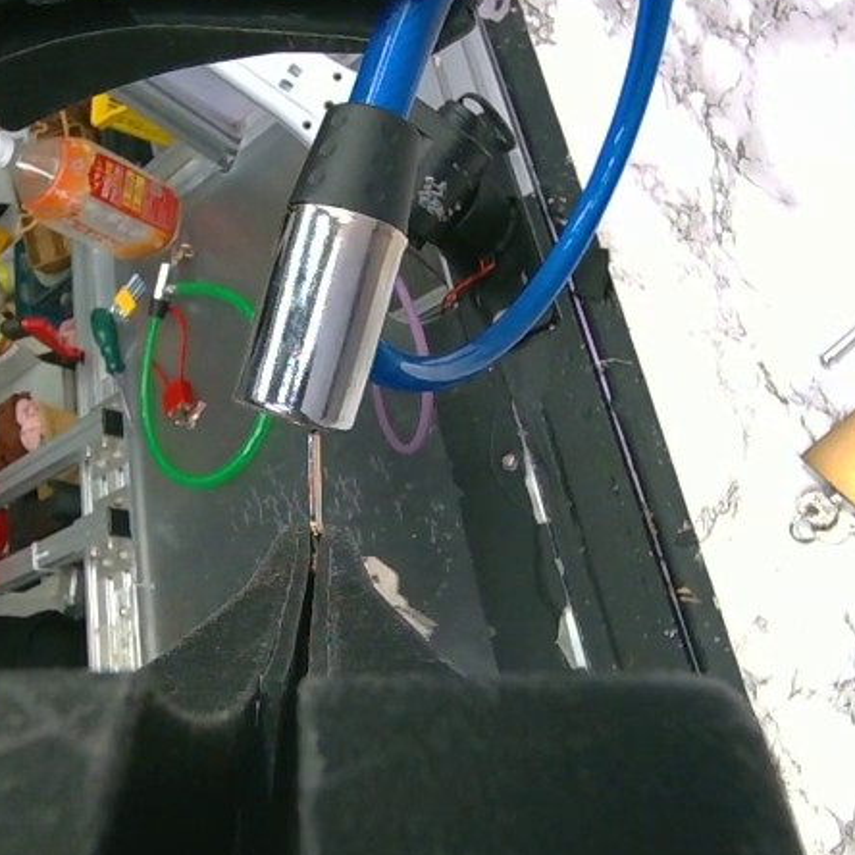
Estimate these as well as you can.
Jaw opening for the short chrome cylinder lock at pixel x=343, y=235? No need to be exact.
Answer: 2 cm
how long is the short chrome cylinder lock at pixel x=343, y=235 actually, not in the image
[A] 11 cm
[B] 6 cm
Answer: [B]
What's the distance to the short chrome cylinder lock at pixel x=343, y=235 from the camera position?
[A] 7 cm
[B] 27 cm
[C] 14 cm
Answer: [C]
